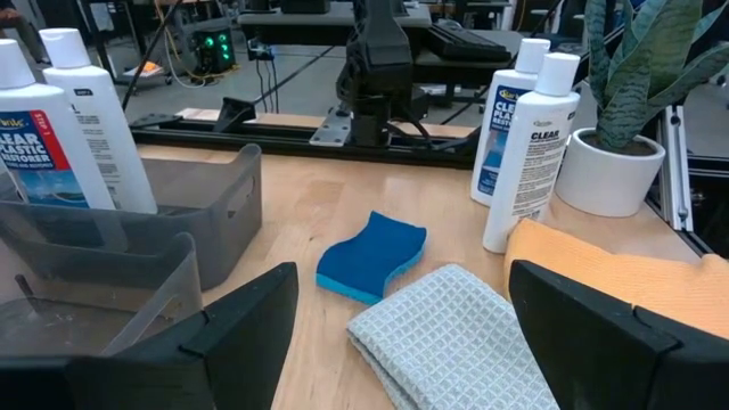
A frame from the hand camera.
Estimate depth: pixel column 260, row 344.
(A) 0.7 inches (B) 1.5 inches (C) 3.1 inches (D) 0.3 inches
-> C
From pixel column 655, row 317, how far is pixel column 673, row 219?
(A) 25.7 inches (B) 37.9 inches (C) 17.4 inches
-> C
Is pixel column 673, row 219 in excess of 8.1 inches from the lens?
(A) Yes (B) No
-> A
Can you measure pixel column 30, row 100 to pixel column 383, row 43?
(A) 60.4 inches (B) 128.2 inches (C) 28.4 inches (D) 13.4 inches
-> D
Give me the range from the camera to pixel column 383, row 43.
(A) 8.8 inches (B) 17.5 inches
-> B
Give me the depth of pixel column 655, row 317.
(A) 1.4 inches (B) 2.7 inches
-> B
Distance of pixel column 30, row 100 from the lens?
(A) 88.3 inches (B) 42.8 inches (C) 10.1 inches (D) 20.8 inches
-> C
